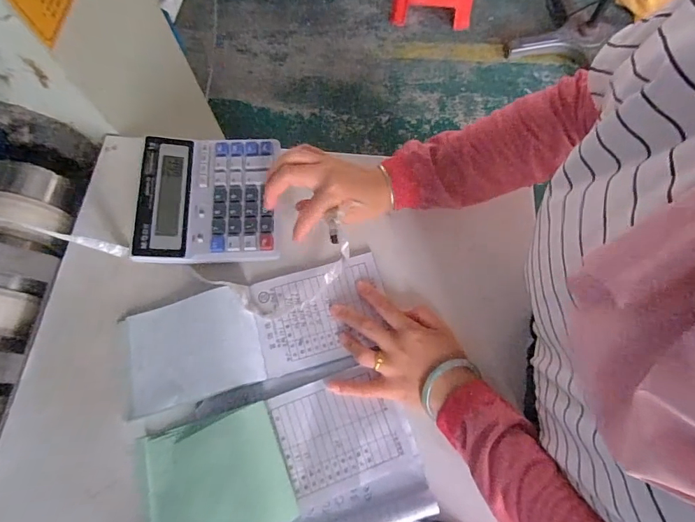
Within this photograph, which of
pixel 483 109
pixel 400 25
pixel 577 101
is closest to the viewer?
pixel 577 101

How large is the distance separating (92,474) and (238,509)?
0.16m

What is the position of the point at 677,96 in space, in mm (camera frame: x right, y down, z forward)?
(174, -87, 209)

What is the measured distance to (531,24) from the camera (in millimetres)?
1691

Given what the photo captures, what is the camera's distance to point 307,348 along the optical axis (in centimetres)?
42.7

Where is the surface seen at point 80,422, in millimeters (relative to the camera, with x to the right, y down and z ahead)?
(-273, 165, 404)

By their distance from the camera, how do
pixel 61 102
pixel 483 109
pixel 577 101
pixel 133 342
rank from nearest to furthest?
pixel 577 101 → pixel 133 342 → pixel 61 102 → pixel 483 109

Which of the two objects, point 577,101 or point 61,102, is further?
point 61,102

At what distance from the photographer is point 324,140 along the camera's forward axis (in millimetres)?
1560

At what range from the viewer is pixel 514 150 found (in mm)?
399

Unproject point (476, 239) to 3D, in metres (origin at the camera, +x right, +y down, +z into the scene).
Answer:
(0.157, -0.026, 0.482)

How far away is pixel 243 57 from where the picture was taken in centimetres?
167.3

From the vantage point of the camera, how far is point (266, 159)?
0.48 m

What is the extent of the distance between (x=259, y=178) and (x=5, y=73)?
0.974 ft

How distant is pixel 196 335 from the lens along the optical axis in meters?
0.42

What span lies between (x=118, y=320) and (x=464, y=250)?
0.40 meters

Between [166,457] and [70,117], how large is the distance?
42.7cm

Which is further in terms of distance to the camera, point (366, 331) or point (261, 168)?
point (261, 168)

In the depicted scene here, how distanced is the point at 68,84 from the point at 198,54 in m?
1.36

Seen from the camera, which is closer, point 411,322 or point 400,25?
point 411,322

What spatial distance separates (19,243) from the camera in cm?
43.8

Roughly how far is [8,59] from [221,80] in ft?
4.28

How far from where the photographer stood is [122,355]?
42.4 cm
